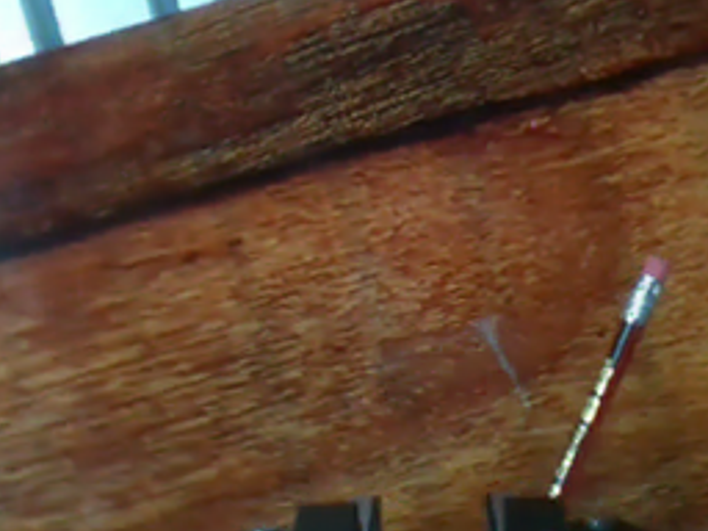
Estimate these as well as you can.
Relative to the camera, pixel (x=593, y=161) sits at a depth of 400 mm.
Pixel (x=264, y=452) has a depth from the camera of 421 mm.
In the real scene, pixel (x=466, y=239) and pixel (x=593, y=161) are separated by 49 mm, point to point.
